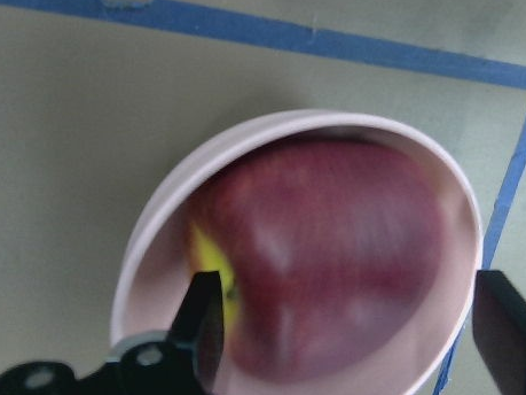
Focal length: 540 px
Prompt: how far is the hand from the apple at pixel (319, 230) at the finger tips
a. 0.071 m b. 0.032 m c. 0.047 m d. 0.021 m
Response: d.

